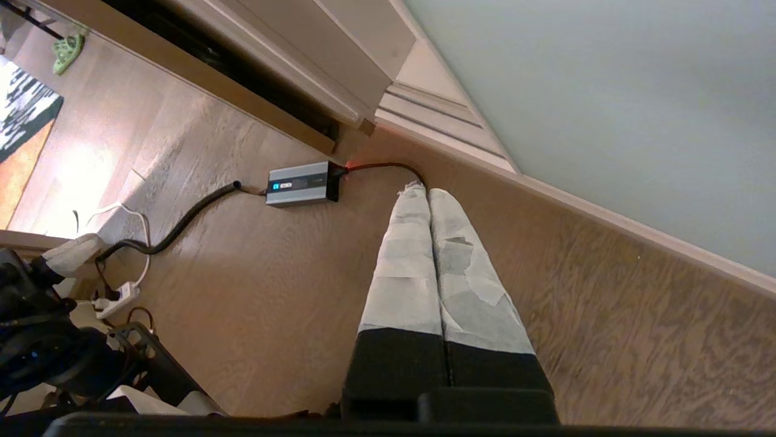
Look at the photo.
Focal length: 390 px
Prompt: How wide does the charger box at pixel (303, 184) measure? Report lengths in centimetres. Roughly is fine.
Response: Approx. 11cm

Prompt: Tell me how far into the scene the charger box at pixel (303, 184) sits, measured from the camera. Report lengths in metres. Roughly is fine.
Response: Approx. 1.07m

